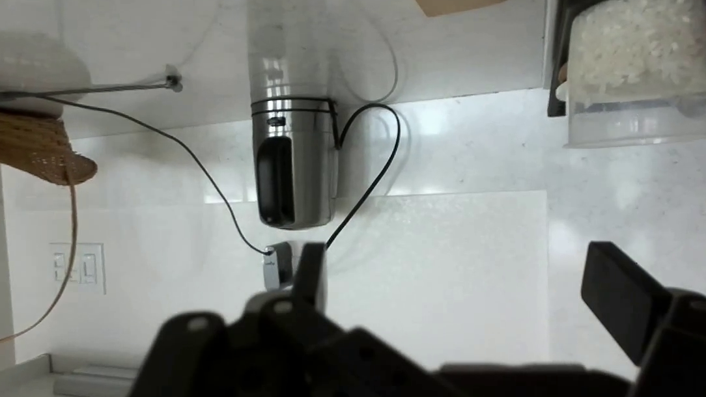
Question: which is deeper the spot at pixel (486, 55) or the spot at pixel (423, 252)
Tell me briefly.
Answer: It's the spot at pixel (423, 252).

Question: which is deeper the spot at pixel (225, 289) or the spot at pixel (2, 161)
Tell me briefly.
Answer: It's the spot at pixel (225, 289).

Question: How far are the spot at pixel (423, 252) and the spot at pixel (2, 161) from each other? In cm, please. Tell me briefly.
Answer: Somewhere around 60.7 cm.

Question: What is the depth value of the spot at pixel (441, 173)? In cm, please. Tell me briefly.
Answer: It's 76.5 cm away.

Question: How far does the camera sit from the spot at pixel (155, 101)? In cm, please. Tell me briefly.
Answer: It's 68.0 cm away.

